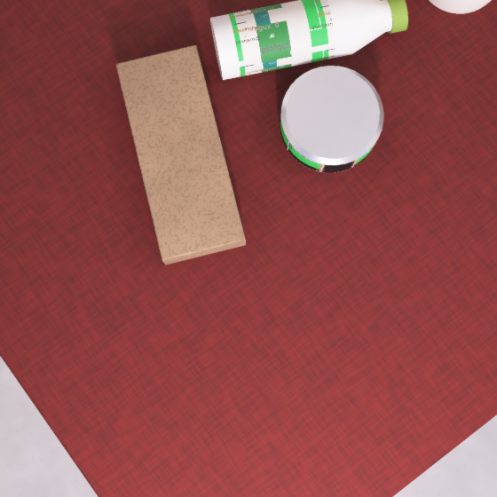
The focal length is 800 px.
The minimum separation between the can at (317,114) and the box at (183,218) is 5.2 centimetres.
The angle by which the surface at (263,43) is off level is 27°.
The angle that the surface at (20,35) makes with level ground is 0°.
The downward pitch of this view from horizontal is 82°.
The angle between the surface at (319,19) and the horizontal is 7°.
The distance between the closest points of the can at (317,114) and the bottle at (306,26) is 0.9 centimetres.
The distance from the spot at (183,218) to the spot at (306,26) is 18.6 centimetres.
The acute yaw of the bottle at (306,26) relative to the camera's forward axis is 78°.
